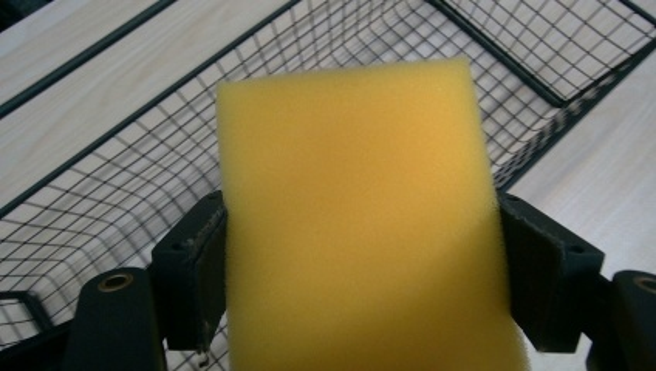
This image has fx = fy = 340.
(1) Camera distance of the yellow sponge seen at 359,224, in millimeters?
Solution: 82 millimeters
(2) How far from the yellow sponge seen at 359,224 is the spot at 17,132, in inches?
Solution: 12.0 inches
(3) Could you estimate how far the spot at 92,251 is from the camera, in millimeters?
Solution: 228 millimeters
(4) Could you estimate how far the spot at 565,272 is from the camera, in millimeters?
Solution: 66 millimeters
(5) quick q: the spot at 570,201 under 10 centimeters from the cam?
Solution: nope
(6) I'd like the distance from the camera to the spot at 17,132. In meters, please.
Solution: 0.255 meters
